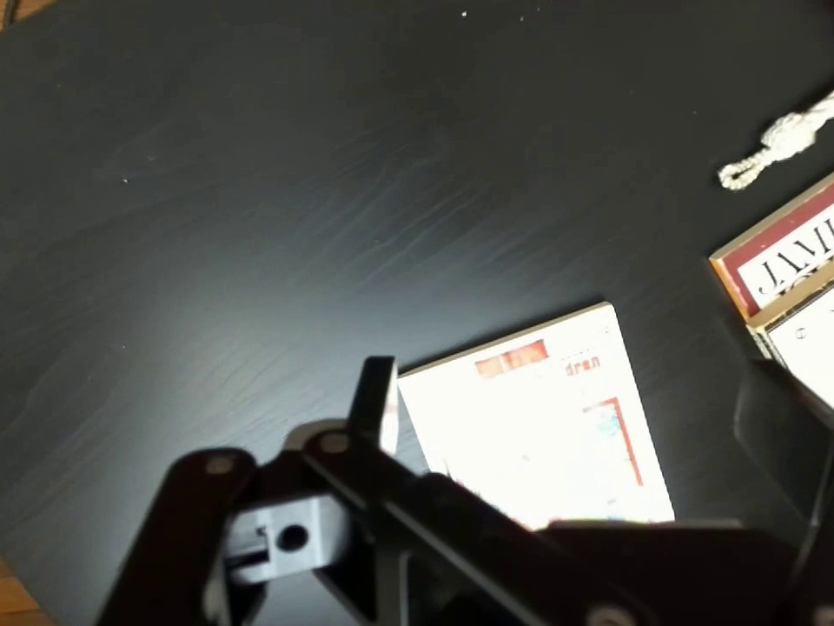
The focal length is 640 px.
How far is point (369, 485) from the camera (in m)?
0.101
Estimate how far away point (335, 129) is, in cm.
35.3
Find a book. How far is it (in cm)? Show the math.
Position in the image: (775, 255)
Opposite edges: (785, 205), (824, 261)
Apparent size = √((824 − 785)² + (261 − 205)²) = 68 px
Real size ≈ 4.2 cm
Distance = focal length × real size ÷ apparent size = 640 × 4.2 ÷ 68 = 39.5 cm
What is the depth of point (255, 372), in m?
0.374
